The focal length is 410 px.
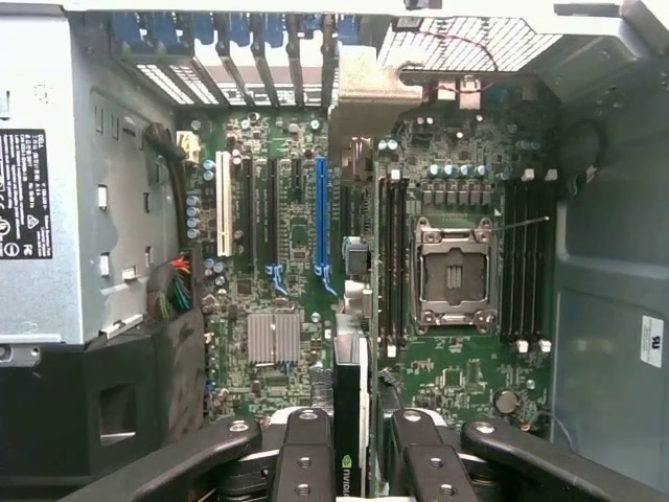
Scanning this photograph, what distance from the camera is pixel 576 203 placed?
339 millimetres

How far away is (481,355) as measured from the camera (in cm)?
36.8

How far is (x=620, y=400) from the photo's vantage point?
0.933ft

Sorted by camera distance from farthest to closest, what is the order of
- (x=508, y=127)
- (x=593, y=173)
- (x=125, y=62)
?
(x=508, y=127) → (x=593, y=173) → (x=125, y=62)

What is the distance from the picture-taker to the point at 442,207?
35.7 cm

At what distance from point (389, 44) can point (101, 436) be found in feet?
0.95

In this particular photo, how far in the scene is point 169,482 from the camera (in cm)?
7.9

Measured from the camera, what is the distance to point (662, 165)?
24.7 centimetres

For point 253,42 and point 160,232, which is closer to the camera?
point 253,42

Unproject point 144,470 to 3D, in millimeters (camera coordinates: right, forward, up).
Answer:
(-37, 81, -42)

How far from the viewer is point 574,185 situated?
33.6cm

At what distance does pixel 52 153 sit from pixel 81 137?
0.051ft

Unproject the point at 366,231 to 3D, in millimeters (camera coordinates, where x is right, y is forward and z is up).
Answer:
(28, 354, 21)

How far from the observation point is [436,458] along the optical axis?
0.276 feet

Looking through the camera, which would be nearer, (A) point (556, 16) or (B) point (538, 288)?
(A) point (556, 16)

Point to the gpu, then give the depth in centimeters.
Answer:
(351, 418), 12.2 centimeters

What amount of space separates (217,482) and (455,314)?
0.982 ft

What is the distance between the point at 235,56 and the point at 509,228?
260 mm
